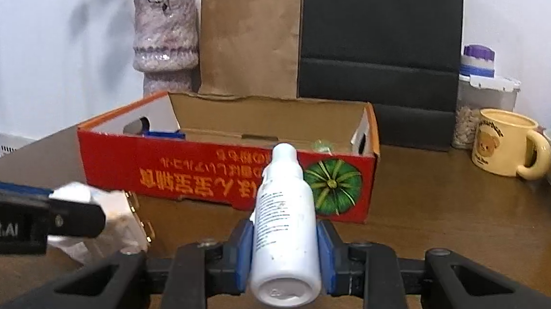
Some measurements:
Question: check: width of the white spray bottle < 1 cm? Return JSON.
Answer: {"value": false}

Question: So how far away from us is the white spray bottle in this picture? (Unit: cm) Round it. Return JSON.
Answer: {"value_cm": 13}

